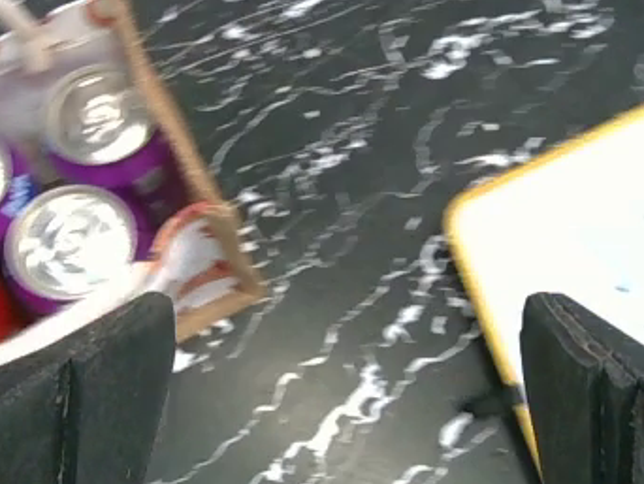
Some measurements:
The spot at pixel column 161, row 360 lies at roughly 5.6 in from the camera.
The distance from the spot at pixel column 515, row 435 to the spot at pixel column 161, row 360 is 13.8 in.
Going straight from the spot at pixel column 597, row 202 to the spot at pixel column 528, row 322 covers 11.7 in.
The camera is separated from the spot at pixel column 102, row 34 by 14.3 in.
